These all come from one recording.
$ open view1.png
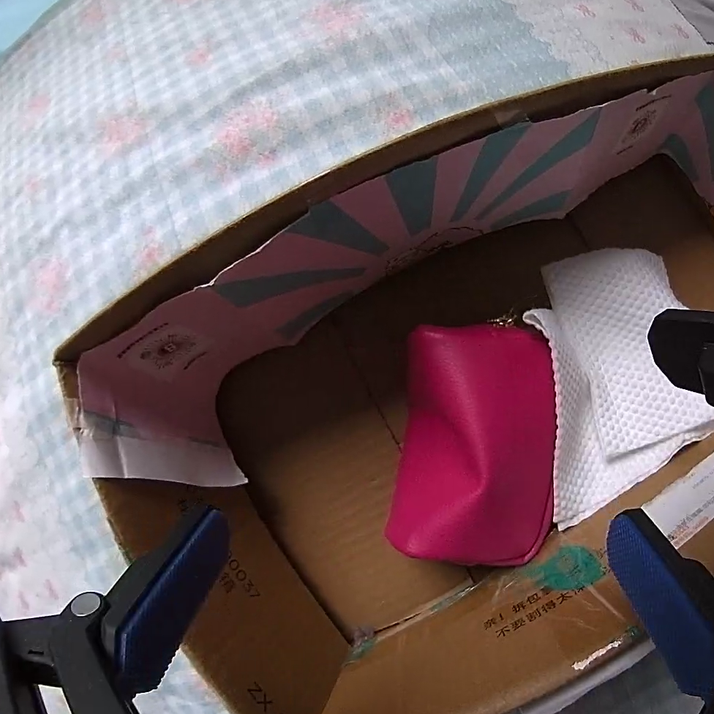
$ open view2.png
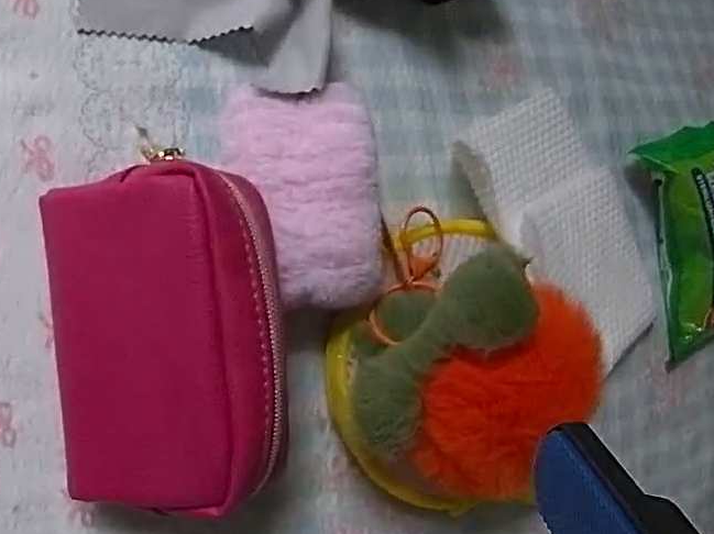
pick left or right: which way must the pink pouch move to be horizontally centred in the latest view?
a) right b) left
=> a
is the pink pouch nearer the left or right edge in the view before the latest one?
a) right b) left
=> a
